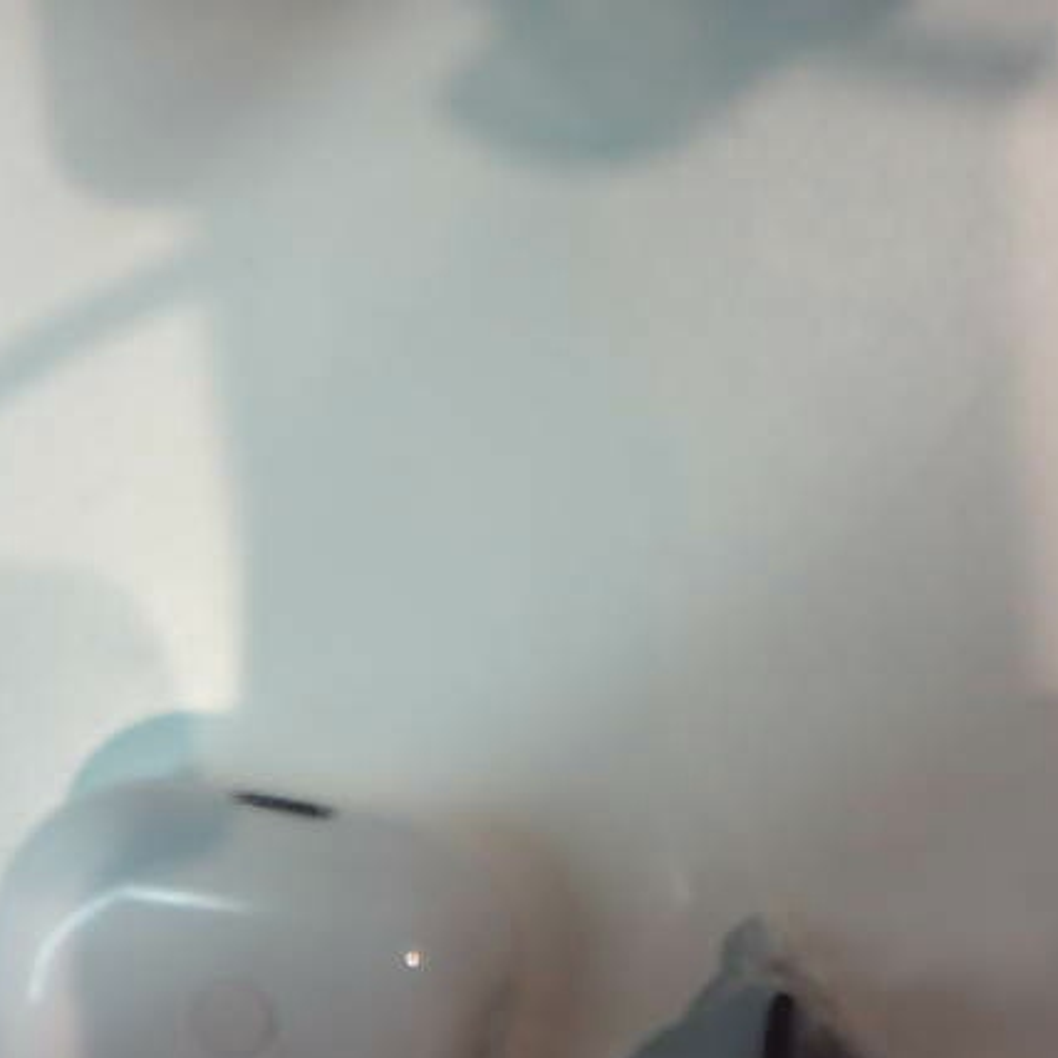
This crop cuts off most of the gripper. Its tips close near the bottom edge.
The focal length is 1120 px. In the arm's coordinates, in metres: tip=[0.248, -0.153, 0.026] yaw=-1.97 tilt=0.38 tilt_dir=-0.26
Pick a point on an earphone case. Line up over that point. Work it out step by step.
Earphone case: at (241, 994)
Going straight down, the gripper lands at: (322, 1048)
Offset right in the picture ≈ -0.005 m
Offset up in the picture ≈ 0.010 m
Picture right, in the arm's axes = (cos(yaw), sin(yaw)) = (cos(-1.97), sin(-1.97)) = (-0.389, -0.921)
Picture up, in the arm's axes = (-sin(yaw), cos(yaw)) = (0.921, -0.389)
Move = offset right × picture right + offset up × picture up = -0.005 × (-0.389, -0.921) + 0.010 × (0.921, -0.389) = (0.011, 0.001) m
Target = tip + move = (0.248, -0.153) + (0.011, 0.001) = (0.259, -0.152) m
Length of the move = √(0.011² + 0.001²) = 0.011 m
Lined up before the move (within 0.02 m)? 0.011 < 0.02, so yes
